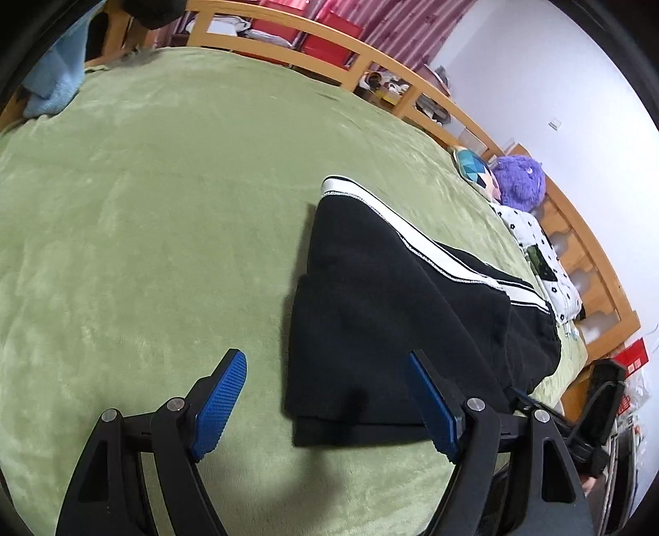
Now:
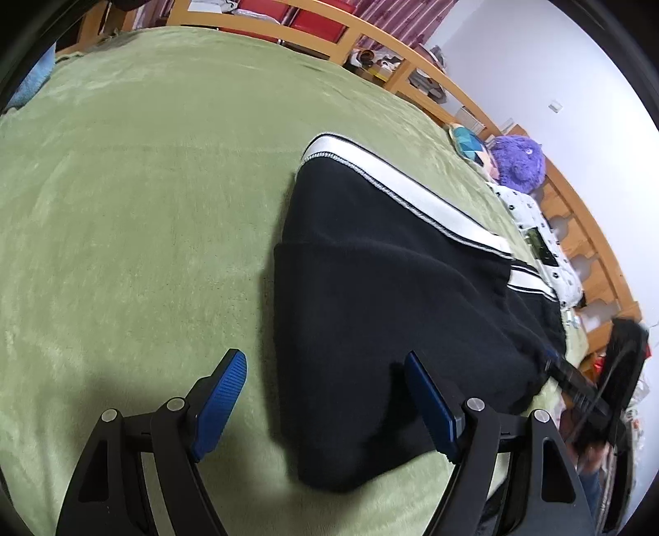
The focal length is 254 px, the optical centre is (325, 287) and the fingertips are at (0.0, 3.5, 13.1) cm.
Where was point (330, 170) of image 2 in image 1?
[343, 207]
